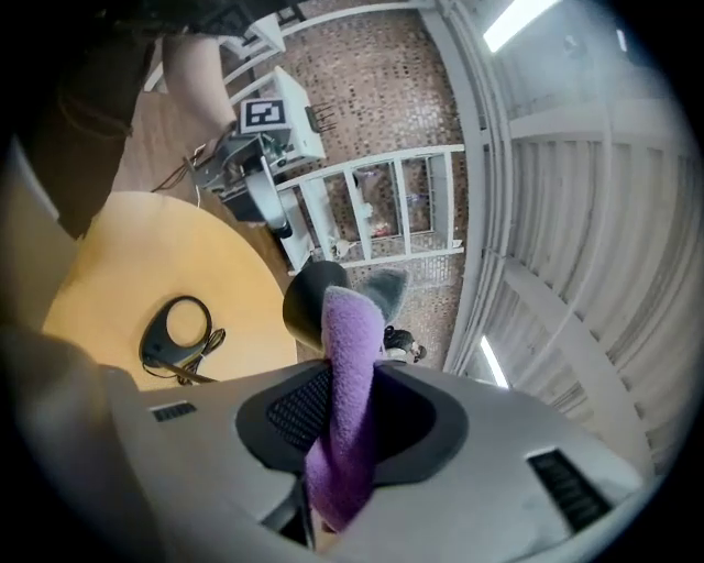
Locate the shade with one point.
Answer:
(310, 299)

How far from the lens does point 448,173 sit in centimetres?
115.1

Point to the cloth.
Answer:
[350,395]

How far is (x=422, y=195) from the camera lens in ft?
5.992

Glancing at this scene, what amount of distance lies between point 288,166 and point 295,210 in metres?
0.546

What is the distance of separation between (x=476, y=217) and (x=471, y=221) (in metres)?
0.100

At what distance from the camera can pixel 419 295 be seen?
258.2 cm

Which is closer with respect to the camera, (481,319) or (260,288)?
(260,288)

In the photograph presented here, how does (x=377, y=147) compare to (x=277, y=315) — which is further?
(x=377, y=147)

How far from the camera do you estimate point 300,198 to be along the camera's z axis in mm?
2015

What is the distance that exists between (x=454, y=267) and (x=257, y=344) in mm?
2578

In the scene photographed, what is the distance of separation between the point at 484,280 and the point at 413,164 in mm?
1823

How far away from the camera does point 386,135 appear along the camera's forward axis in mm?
1529

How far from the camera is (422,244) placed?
2.152 meters

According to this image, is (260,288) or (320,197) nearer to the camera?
(260,288)

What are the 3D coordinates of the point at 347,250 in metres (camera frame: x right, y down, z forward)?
(-0.075, -0.299, 1.877)

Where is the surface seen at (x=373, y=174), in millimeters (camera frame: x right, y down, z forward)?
(220, -1128, 1650)

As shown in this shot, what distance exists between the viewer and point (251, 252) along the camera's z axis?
0.572 meters

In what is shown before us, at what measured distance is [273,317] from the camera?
648mm
